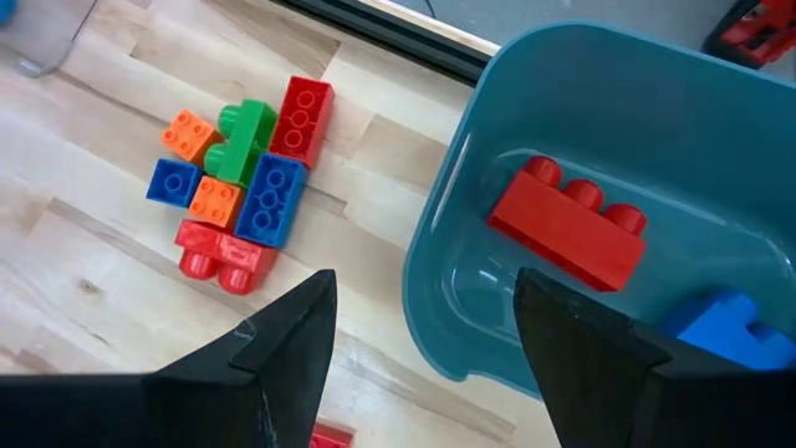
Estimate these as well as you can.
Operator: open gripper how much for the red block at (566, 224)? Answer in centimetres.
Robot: roughly 5.9 cm
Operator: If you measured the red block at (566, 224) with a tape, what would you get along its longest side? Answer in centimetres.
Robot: roughly 9.7 cm
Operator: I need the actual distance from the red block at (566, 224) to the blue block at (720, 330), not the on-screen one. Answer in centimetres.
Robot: roughly 11.5 cm
